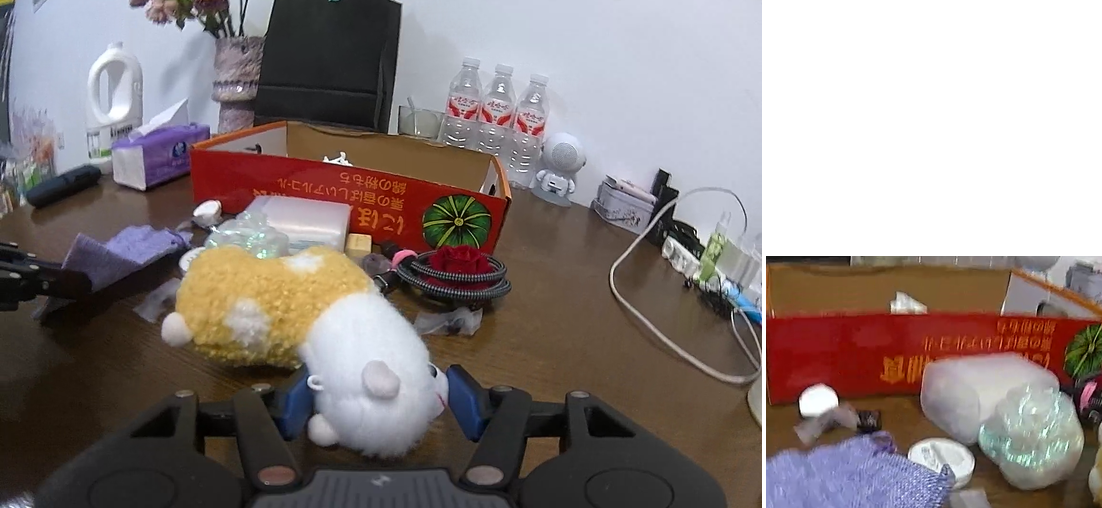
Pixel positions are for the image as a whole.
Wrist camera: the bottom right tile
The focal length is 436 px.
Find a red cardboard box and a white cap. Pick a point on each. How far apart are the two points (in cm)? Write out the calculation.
Red cardboard box: at (863, 352), depth ≈ 31.9 cm
White cap: at (817, 400), depth ≈ 30.7 cm
Offset in the image plane ≈ 4.9 cm
Depth offset = 31.9 - 30.7 = 1.2 cm
Total distance = √(offset in the image plane² + depth offset²) = √(4.9² + 1.2²) = 5.0 cm
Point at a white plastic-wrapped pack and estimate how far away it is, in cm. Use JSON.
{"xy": [973, 392], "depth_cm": 28.4}
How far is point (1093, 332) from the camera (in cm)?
37.6
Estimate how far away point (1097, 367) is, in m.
0.40
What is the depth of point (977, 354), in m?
0.35
